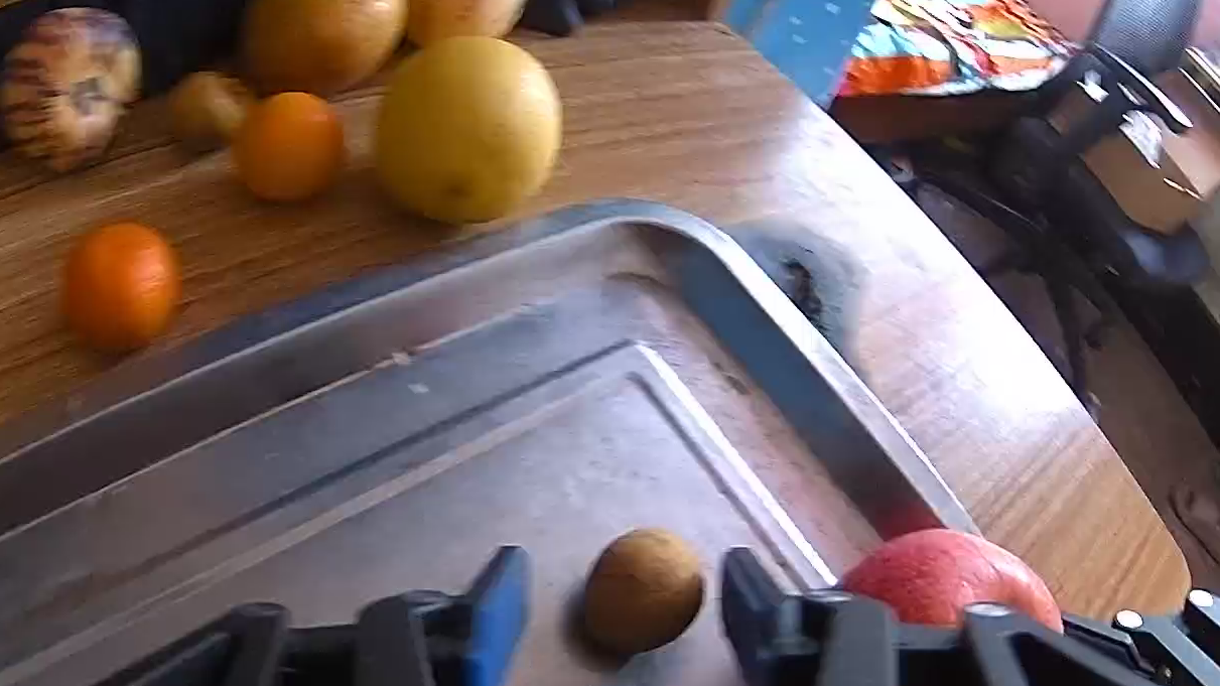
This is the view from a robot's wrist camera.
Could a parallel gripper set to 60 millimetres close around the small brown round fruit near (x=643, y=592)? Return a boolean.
True
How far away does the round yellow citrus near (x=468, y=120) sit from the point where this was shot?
195 millimetres.
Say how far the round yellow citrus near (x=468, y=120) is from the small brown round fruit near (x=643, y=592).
133 millimetres.
